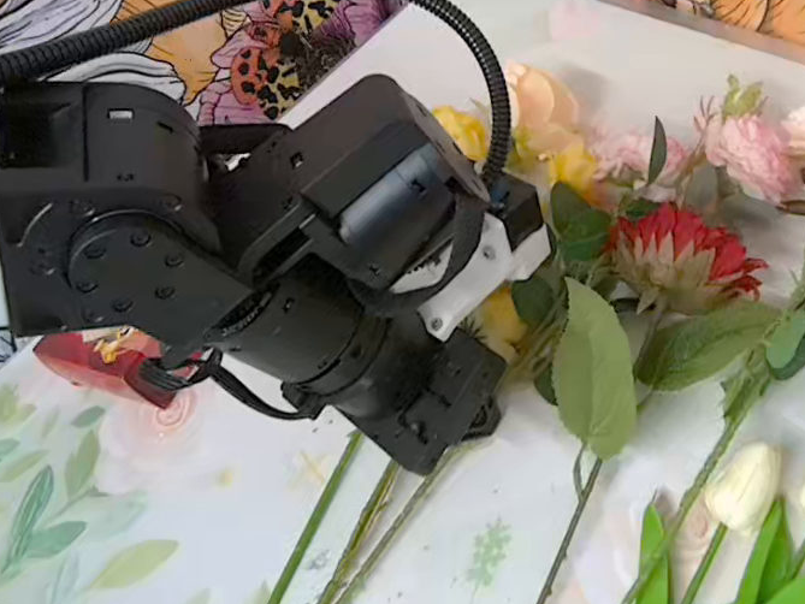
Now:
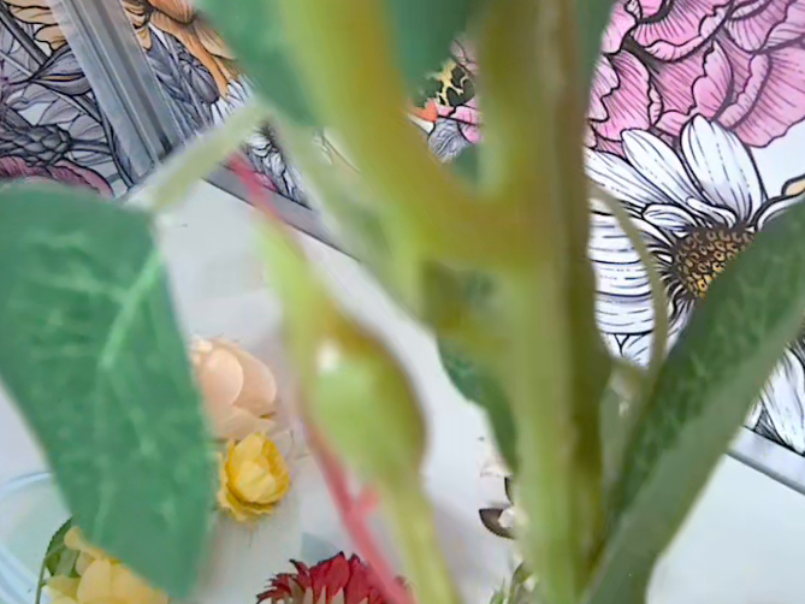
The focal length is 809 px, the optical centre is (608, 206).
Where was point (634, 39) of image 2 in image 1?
out of view
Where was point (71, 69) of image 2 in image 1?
out of view
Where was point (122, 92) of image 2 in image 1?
out of view
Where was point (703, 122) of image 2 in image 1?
out of view
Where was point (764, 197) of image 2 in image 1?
out of view
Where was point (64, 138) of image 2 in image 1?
out of view
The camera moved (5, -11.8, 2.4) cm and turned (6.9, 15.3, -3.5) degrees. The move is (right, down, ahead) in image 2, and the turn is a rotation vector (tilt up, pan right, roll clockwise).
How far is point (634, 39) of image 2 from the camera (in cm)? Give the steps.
In image 1: out of view, so can't triangulate
Depth ≈ 42.4 cm
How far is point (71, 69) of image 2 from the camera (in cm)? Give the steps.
In image 1: out of view, so can't triangulate
Depth ≈ 71.3 cm
